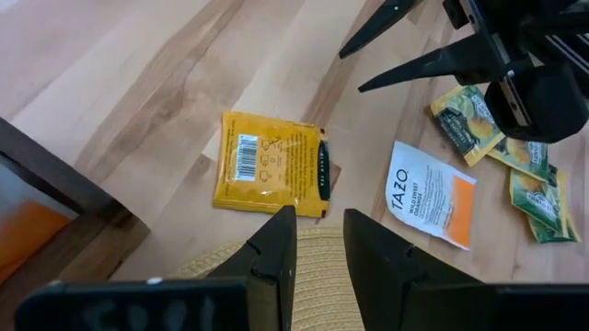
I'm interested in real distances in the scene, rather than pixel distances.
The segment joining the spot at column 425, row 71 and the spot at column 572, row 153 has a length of 28.1 cm.
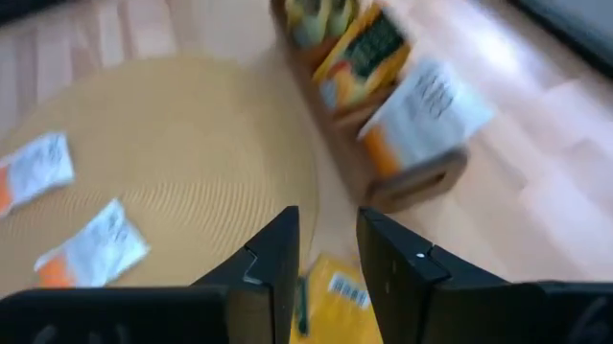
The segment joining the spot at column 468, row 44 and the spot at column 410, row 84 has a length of 14.7 cm.
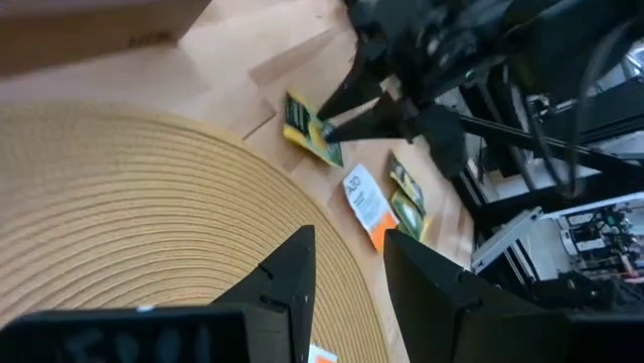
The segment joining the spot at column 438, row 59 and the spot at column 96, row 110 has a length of 23.5 cm.
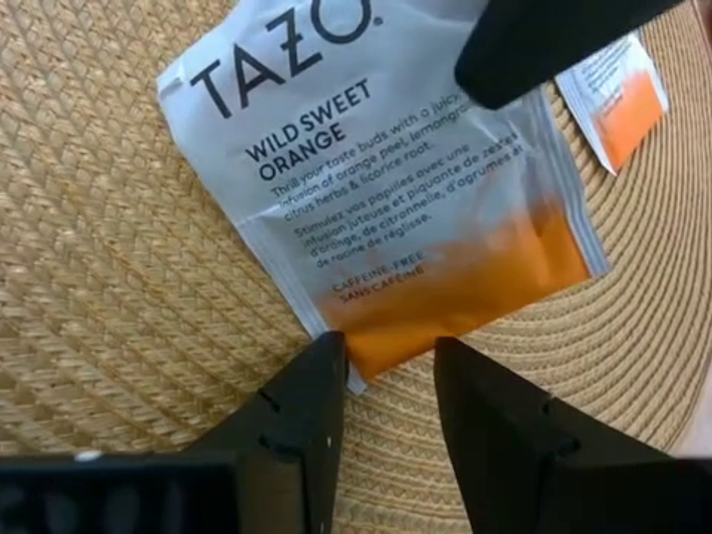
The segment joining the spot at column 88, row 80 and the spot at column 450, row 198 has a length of 7.1 cm.
